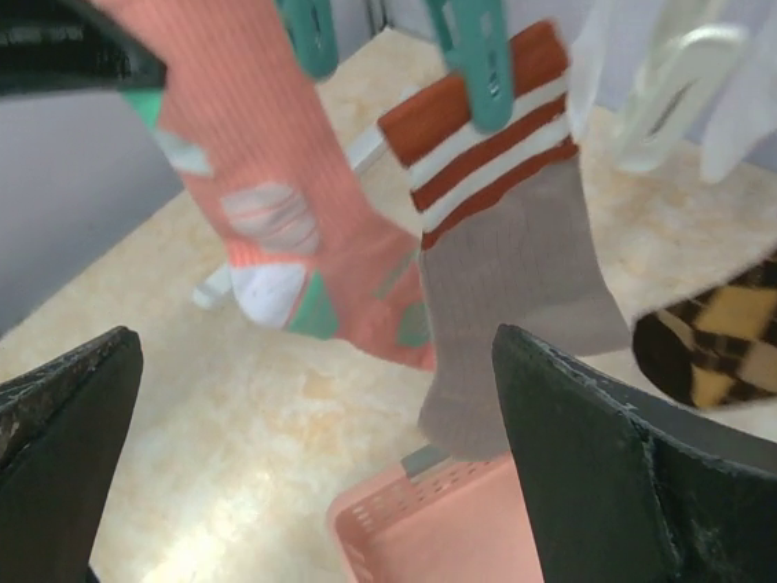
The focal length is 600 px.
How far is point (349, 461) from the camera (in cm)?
50.5
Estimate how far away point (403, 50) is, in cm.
82.8
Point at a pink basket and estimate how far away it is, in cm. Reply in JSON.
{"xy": [431, 524], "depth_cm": 45.8}
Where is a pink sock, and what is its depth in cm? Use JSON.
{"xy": [325, 277], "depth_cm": 33.8}
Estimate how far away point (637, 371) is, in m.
0.500
